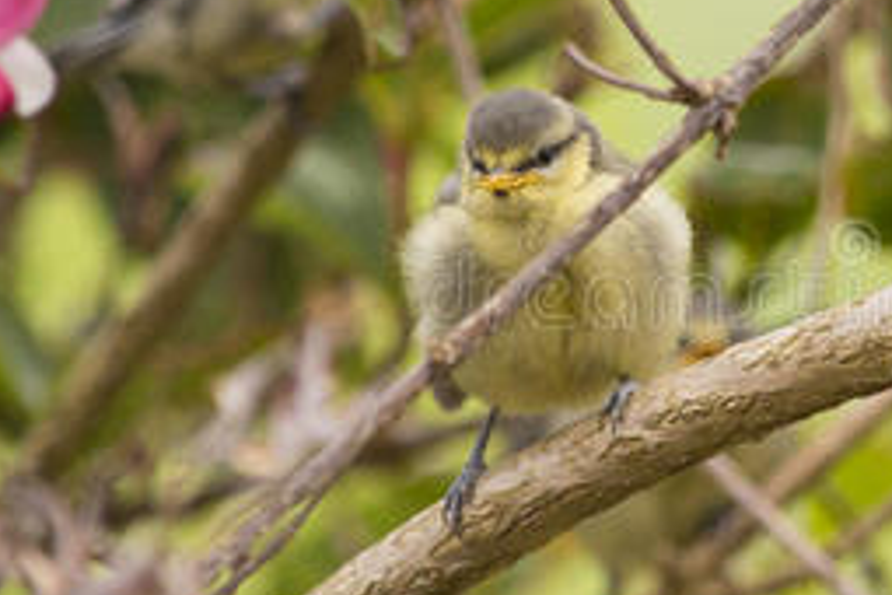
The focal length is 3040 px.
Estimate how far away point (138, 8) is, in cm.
74.1
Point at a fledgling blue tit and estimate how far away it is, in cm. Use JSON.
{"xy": [568, 309], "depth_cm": 58.2}
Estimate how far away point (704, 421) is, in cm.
49.0
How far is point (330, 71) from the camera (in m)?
0.661
